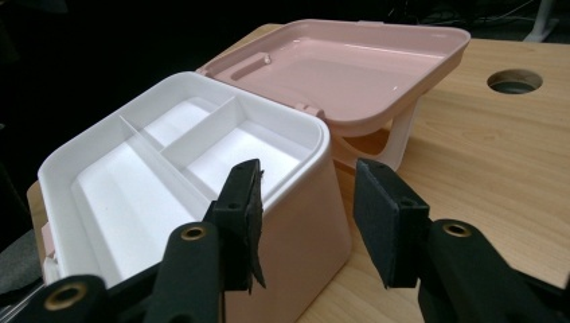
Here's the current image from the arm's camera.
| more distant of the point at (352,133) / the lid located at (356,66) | lid located at (356,66) |
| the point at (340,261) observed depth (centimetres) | 23 |
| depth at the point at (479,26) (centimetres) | 165 |
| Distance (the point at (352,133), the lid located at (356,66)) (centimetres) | 13 |
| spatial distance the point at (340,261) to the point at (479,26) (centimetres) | 196 |
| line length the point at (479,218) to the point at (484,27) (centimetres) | 186 |
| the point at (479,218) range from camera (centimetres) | 24 |
